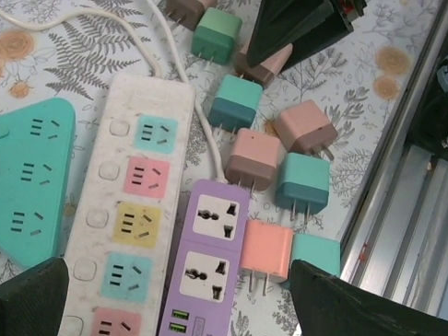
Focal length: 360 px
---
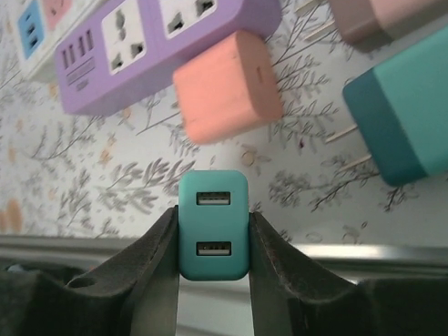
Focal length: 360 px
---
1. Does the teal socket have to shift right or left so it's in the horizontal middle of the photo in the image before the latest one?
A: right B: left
B
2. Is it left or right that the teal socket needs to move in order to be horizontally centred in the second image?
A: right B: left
B
